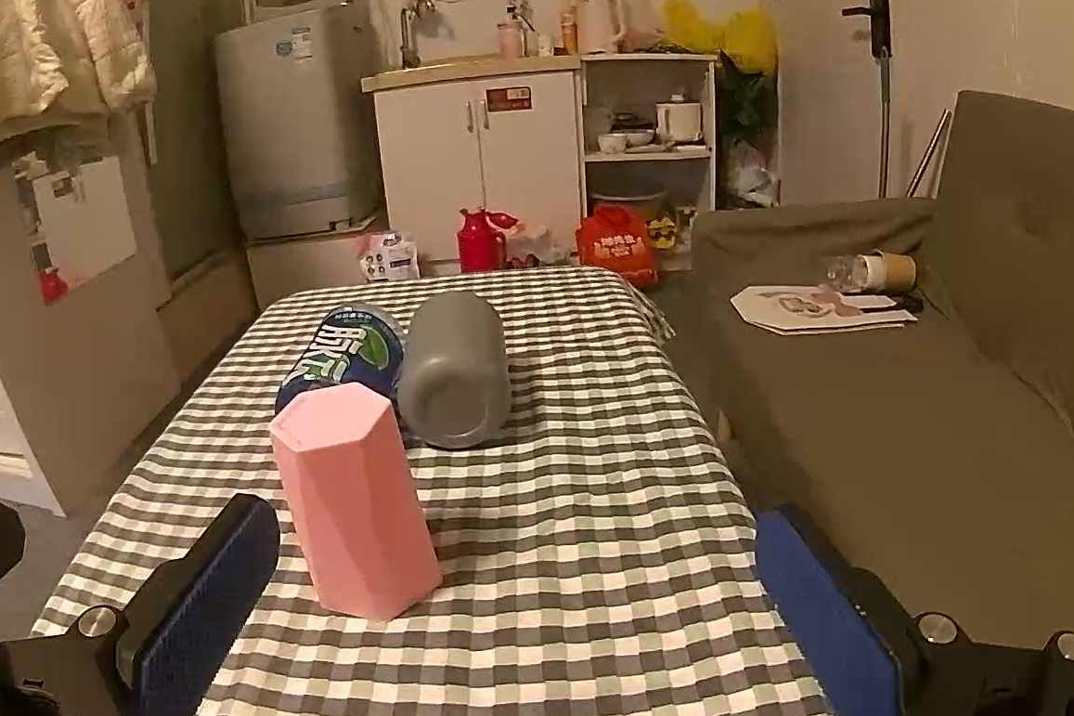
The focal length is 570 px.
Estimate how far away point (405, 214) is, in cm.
201.9
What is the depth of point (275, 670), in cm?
20.7
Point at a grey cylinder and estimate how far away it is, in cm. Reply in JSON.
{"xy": [456, 380], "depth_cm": 33.3}
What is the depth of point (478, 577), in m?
0.258
